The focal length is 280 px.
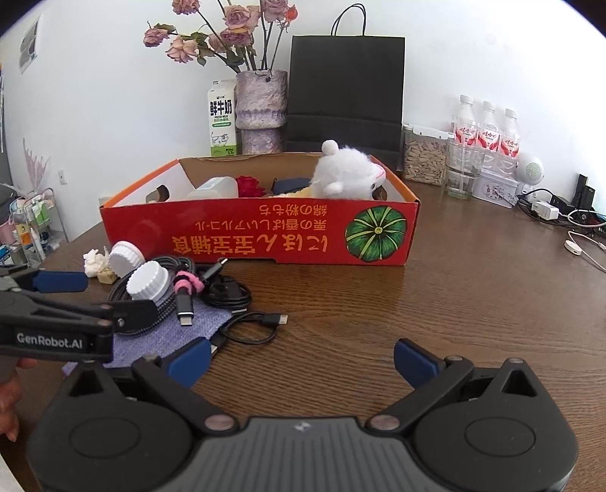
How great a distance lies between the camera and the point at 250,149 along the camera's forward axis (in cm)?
64.1

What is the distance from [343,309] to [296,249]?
76 mm

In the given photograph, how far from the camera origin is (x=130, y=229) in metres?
0.251

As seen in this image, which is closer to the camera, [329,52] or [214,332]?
[214,332]

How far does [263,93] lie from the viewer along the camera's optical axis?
54.1 cm

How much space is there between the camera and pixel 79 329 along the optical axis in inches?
3.59

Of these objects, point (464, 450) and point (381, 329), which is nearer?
point (464, 450)

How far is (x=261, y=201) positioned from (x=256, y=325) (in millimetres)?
105

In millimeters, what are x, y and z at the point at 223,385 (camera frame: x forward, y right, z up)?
(165, -51, -71)

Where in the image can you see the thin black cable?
(250, 326)

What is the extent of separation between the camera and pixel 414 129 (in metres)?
0.495

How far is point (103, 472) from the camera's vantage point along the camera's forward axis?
1.26 inches

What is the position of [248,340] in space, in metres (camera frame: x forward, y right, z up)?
(0.198, -0.040, -0.049)

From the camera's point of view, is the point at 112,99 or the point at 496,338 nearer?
the point at 496,338

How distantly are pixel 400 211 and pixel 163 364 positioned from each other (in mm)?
224

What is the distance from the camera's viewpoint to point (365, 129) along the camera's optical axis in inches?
21.01

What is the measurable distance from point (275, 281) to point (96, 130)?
3.979 feet

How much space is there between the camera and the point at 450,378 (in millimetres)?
72
